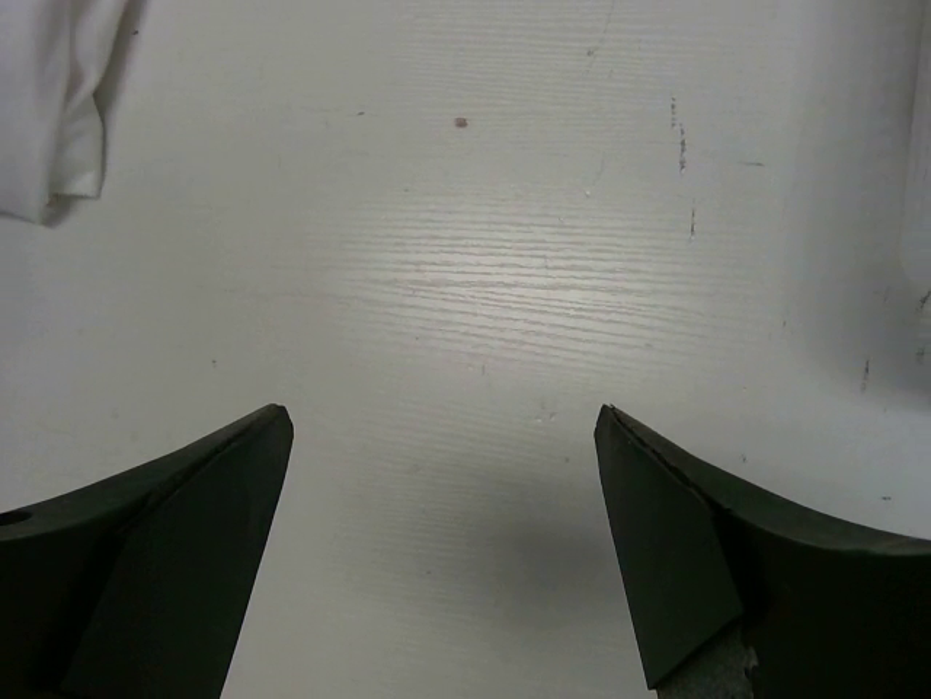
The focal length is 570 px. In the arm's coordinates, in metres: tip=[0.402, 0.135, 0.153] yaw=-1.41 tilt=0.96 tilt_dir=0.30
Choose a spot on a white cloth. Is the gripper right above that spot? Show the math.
White cloth: at (56, 42)
Spot straight below the gripper: (507, 409)
Offset right in the image: about -0.248 m
Offset up in the image: about 0.198 m
Image right, in the arm's axes = (cos(yaw), sin(yaw)) = (cos(-1.41), sin(-1.41)) = (0.160, -0.987)
Image up, in the arm's axes = (-sin(yaw), cos(yaw)) = (0.987, 0.160)
Move = offset right * image right + offset up * image up = -0.248 * (0.160, -0.987) + 0.198 * (0.987, 0.160) = (0.156, 0.276) m
New position = tip + move = (0.402, 0.135) + (0.156, 0.276) = (0.558, 0.411) m
Distance to move = sqrt(0.156^2 + 0.276^2) = 0.317 m
Lined up (within 0.02 m)? 0.317 >= 0.02, so no
